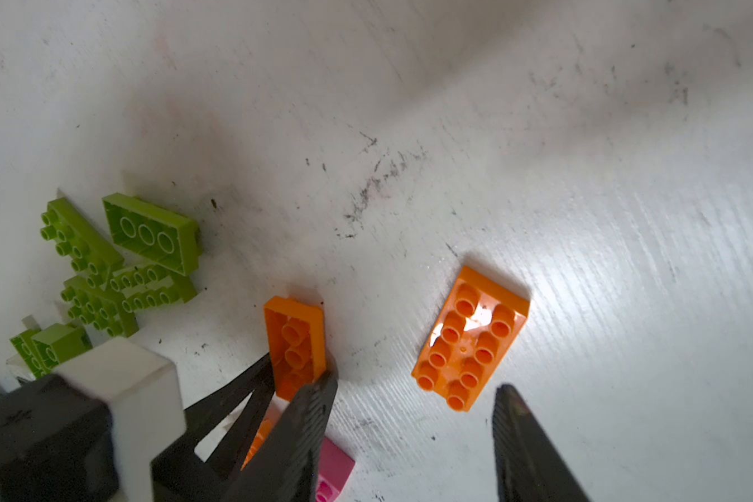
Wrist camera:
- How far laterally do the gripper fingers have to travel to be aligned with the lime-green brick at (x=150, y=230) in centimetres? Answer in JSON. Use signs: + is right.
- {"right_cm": -15.1}
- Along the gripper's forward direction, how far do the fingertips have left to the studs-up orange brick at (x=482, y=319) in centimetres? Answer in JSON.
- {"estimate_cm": 6.0}
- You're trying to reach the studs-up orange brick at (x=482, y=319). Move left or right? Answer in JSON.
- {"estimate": "right"}
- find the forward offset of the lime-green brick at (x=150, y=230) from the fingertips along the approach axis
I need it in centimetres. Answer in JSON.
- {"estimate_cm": 12.4}
